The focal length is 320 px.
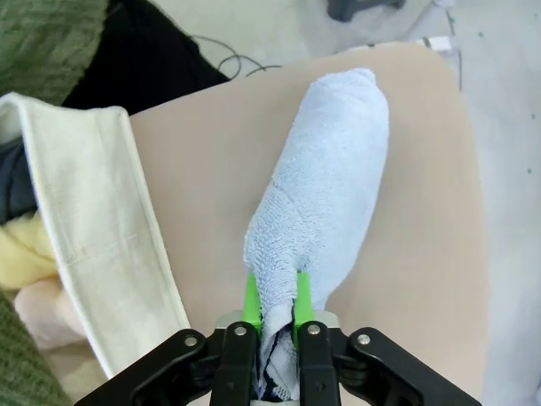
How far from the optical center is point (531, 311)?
3.774 feet

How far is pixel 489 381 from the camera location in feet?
4.018

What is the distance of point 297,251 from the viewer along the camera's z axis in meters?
0.145

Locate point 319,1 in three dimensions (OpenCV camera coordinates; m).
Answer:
(0.197, -0.810, 1.107)

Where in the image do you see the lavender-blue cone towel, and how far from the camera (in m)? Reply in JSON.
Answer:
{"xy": [328, 183], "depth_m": 0.164}

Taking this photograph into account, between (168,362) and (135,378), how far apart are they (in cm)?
1.2

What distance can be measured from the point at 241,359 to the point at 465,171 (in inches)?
11.21

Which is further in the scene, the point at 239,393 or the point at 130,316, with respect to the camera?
the point at 130,316

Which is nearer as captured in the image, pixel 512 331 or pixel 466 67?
pixel 466 67

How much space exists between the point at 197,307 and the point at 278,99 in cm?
22.6

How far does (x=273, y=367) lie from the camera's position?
0.112m

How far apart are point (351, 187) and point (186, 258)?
20.4 centimetres

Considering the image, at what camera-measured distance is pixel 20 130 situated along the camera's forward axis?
0.737 feet

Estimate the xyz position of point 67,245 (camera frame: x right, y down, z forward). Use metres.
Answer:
(-0.138, 0.029, 0.188)

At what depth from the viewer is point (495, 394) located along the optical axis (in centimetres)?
123.1

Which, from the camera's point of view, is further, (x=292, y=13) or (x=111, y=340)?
(x=292, y=13)

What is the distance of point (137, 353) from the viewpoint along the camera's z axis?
0.225 m

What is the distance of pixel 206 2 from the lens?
3.750 ft
